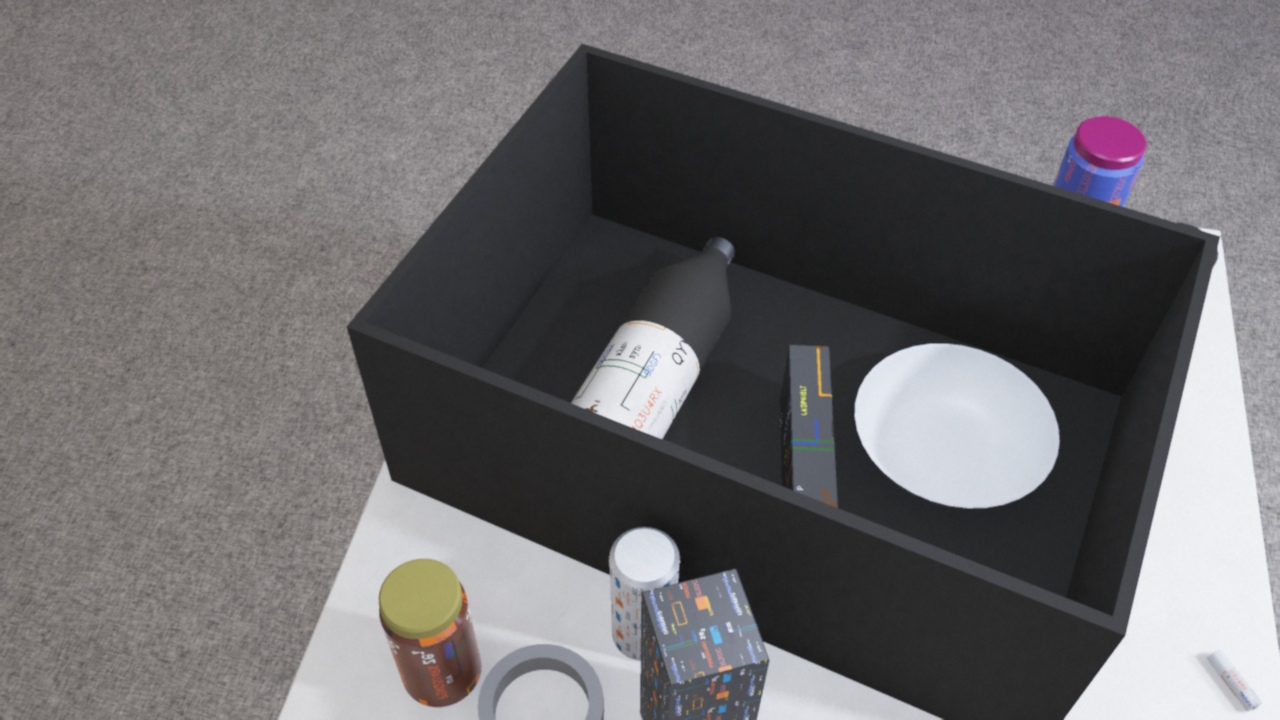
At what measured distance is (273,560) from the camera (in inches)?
70.34

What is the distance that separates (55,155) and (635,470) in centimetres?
193.2

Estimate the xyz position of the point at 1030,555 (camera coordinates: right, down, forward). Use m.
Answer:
(0.345, 0.173, 1.044)

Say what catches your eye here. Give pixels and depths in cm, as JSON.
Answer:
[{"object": "box", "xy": [701, 651], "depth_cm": 76.7}, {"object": "bottle", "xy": [662, 343], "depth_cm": 108.1}]

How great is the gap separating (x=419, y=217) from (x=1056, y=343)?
140.1 centimetres

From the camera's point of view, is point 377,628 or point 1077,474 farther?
point 1077,474

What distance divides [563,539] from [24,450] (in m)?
1.284

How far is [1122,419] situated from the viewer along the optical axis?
42.72 inches

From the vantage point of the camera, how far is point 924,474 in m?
1.091

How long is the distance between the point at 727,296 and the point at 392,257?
1173 millimetres

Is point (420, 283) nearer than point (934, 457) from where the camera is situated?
Yes

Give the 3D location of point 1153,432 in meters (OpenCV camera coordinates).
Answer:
(0.384, 0.054, 0.884)

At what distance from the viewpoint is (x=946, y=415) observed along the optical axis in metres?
1.134

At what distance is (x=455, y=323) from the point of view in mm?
1078

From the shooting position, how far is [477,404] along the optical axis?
91.8 centimetres

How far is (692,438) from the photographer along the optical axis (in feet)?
3.675

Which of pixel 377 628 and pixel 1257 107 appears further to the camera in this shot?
pixel 1257 107

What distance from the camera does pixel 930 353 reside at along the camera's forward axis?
3.736ft
